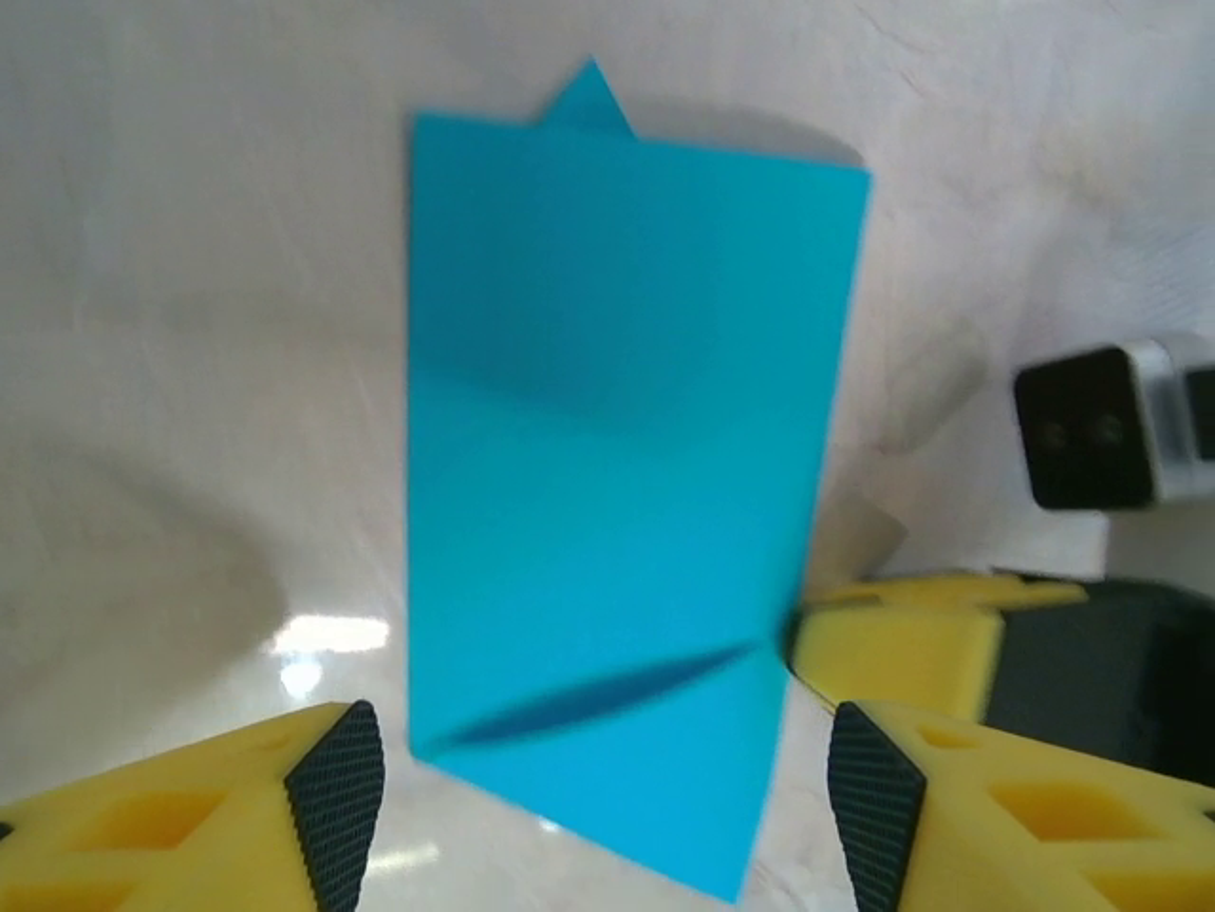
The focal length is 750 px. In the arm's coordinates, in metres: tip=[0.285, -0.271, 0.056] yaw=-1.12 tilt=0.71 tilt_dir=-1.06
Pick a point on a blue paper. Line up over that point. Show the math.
Blue paper: pixel (631, 303)
Going straight down, the gripper lands at: (453, 612)
Gap right in the picture ≈ 0.035 m
Gap up in the picture ≈ 0.044 m
Picture right, in the arm's axes = (cos(yaw), sin(yaw)) = (cos(-1.12), sin(-1.12)) = (0.436, -0.900)
Picture up, in the arm's axes = (-sin(yaw), cos(yaw)) = (0.900, 0.436)
Move = gap right · picture right + gap up · picture up = 0.035 · (0.436, -0.900) + 0.044 · (0.900, 0.436) = (0.055, -0.012) m
Goal = tip + move = (0.285, -0.271) + (0.055, -0.012) = (0.340, -0.283) m
Length of the move = √(0.055² + (-0.012)²) = 0.056 m
Already lined up (within 0.02 m)? 0.056 ≥ 0.02, so no
